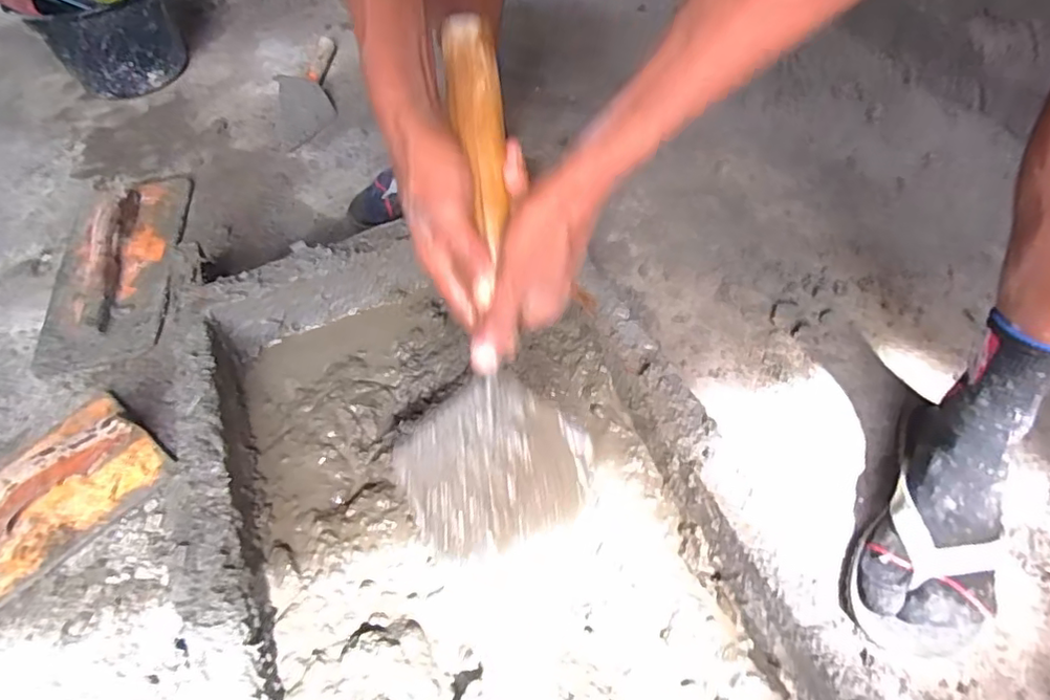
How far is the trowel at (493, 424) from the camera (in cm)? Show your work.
Edges: (443, 24), (564, 525)
Real size ≈ 34.8 cm
Apparent size = √((564 − 443)² + (525 − 24)²) = 515 px
Focal length ≈ 600 px
Depth = focal length × real size / apparent size = 600 × 34.8 / 515 = 40.5 cm
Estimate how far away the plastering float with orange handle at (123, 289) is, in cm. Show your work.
Edges: (145, 179), (87, 374)
Real size ≈ 27.9 cm
Apparent size = √((145 − 87)² + (374 − 179)²) = 203 px
Depth = focal length × real size / apparent size = 600 × 27.9 / 203 = 82.5 cm
